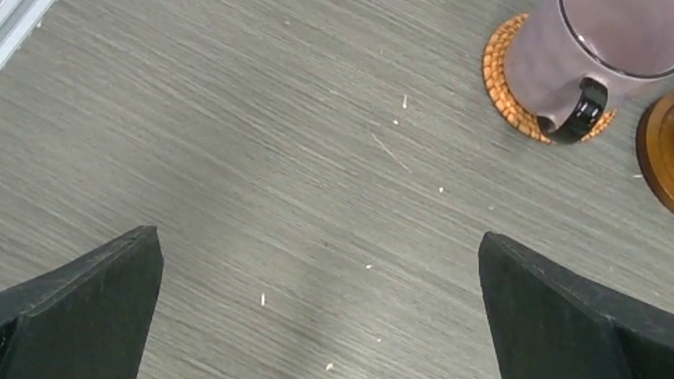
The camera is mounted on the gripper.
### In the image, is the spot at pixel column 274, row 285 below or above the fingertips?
below

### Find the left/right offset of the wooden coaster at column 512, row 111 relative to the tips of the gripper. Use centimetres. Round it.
right by 13 cm

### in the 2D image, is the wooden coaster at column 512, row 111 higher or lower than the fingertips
higher

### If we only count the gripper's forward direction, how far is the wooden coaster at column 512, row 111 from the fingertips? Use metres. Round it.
0.20 m

